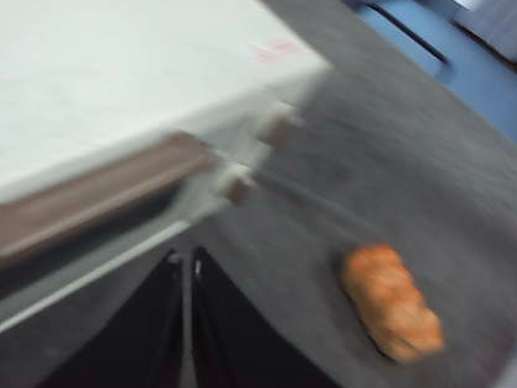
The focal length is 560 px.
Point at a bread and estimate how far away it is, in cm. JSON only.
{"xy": [392, 299], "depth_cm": 50.0}
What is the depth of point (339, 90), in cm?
81.1
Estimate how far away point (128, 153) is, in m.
0.300
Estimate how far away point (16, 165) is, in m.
0.252
